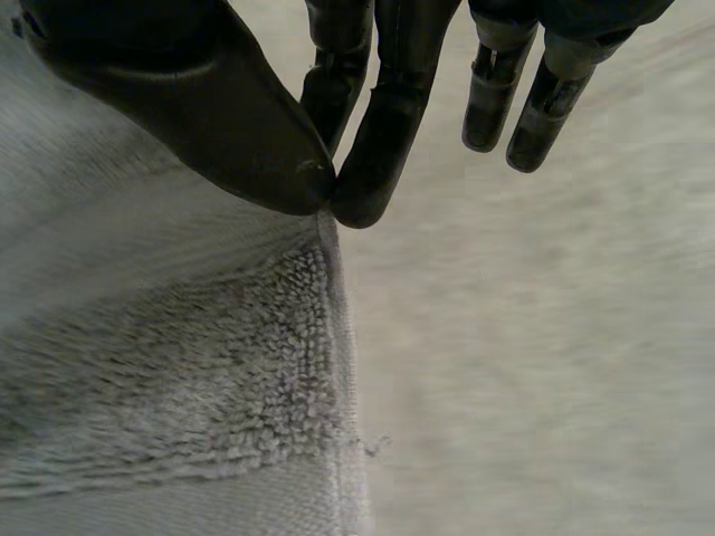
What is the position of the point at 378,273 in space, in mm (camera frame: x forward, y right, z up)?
(670, 37, -13)

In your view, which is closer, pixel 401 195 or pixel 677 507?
pixel 677 507

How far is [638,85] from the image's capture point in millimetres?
574

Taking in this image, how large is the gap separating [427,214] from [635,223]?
0.27 metres

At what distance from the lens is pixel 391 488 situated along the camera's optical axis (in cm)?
60.7

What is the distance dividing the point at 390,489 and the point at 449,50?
660 millimetres

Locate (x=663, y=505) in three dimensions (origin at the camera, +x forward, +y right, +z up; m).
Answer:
(0.490, 0.347, -0.271)

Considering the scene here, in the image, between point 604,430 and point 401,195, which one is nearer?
point 604,430

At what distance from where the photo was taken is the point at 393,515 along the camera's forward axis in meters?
0.60

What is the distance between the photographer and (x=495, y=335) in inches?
23.20

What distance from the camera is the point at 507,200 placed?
614 mm

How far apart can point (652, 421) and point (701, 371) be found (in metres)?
0.08

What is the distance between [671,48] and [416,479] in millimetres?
663

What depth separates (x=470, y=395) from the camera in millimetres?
588

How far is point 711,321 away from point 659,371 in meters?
0.08

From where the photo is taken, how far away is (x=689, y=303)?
1.681 feet

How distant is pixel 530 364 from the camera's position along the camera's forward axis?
1.859 ft

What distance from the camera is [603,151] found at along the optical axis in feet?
1.89

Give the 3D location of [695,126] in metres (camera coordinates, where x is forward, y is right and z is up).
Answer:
(0.541, 0.424, 0.171)

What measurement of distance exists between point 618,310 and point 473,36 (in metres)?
0.46

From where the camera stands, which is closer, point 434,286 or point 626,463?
point 626,463
